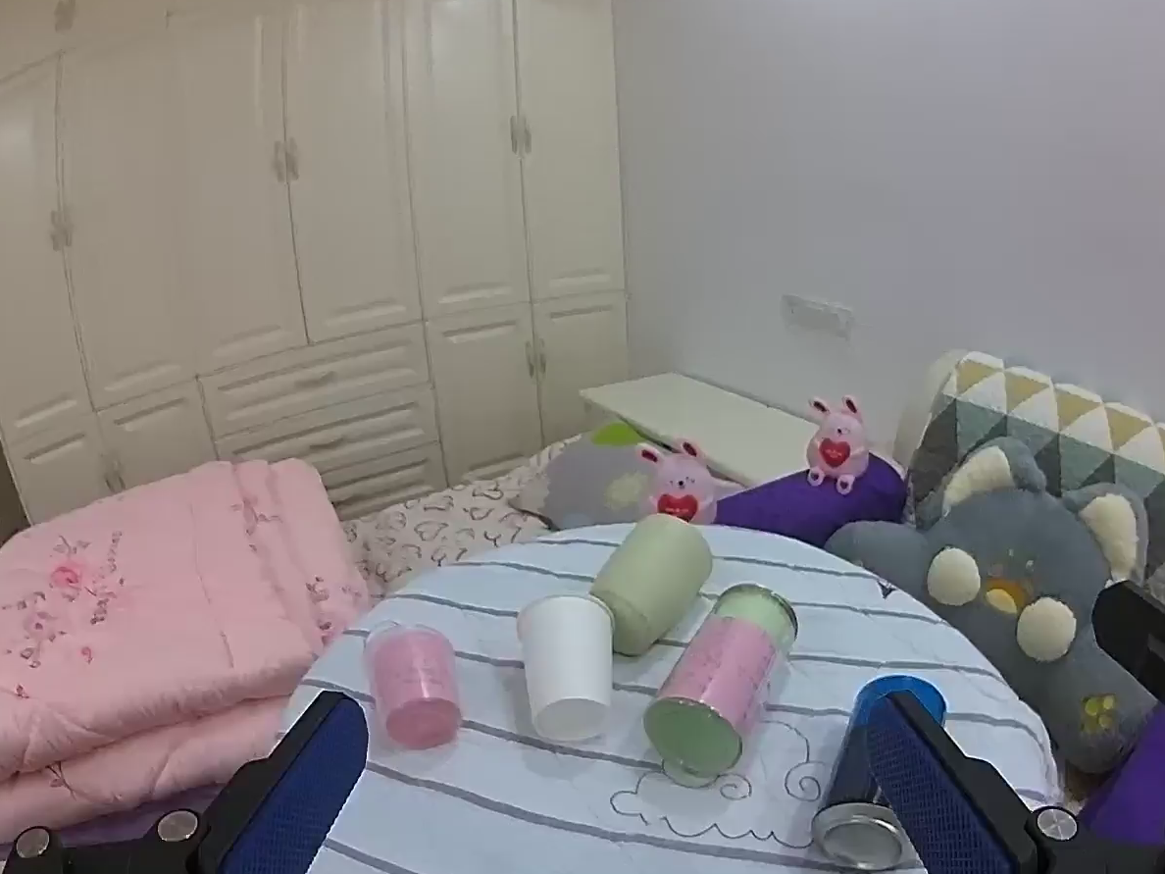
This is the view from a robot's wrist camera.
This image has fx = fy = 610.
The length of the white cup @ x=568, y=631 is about 10.0 centimeters.
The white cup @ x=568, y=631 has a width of 5.8 centimeters.
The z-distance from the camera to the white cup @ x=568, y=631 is 40.7 centimeters.
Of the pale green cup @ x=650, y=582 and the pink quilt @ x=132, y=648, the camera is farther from the pink quilt.
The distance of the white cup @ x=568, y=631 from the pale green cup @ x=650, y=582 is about 8.6 centimeters.
